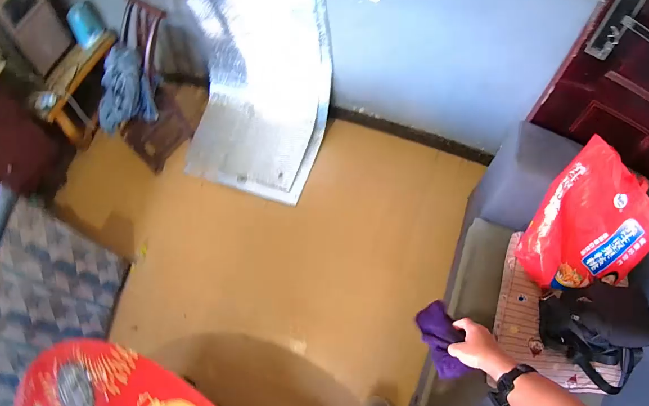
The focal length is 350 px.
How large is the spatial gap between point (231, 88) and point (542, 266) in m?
1.404

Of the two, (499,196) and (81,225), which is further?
(81,225)

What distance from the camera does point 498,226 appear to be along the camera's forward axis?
91.3 cm

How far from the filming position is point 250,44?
124.9 centimetres

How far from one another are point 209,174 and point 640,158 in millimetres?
1559

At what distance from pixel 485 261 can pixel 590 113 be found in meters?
0.516

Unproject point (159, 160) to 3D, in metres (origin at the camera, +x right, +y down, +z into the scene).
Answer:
(-0.745, -0.194, 1.414)

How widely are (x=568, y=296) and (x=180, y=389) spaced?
947mm

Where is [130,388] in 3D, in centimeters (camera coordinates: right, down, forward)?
(-41.6, 36.2, 55.2)

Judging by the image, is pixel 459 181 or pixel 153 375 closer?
pixel 153 375

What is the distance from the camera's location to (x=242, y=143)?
4.709ft

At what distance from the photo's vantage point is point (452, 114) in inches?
46.22

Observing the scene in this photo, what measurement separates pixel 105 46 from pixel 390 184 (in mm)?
1485

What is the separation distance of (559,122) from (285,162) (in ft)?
3.295

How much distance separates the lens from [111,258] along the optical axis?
3.750 ft

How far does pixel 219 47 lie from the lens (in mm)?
1325

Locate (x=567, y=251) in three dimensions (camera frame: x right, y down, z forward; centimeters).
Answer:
(63.5, 12.3, 74.0)

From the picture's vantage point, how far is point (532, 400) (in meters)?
0.340

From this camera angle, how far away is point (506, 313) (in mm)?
775

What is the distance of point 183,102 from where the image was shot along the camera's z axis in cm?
152.7

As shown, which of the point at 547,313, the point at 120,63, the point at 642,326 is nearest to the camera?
the point at 642,326

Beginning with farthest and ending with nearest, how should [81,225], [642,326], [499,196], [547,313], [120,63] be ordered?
[81,225]
[120,63]
[499,196]
[547,313]
[642,326]
